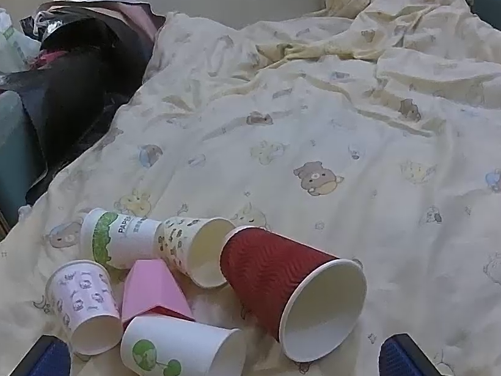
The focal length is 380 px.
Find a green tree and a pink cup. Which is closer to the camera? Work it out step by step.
Green tree: pixel (182, 360), depth ≈ 24.8 cm
Pink cup: pixel (151, 293), depth ≈ 31.4 cm
Comparison: 24.8 < 31.4
Closer: green tree
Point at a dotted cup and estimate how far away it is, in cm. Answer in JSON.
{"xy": [194, 247], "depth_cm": 34.8}
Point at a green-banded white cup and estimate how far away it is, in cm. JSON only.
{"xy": [118, 238], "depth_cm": 38.3}
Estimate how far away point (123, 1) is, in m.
1.11
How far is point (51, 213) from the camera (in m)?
0.48
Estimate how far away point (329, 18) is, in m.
1.06
